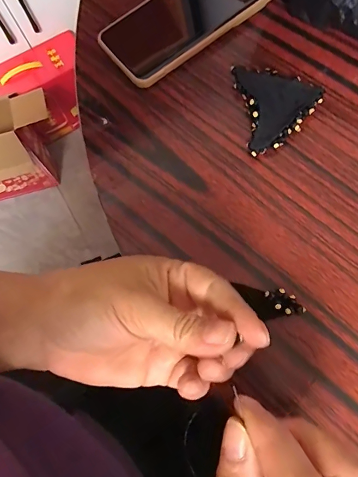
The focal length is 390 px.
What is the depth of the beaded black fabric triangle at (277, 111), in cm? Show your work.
Opposite edges: (237, 90), (323, 91)
True span ≈ 7.5 cm
Span in pixels = √((323 − 237)² + (91 − 90)²) = 86 px
Distance from the camera = focal length × true span ÷ span in pixels = 390 × 7.5 ÷ 86 = 34.0 cm
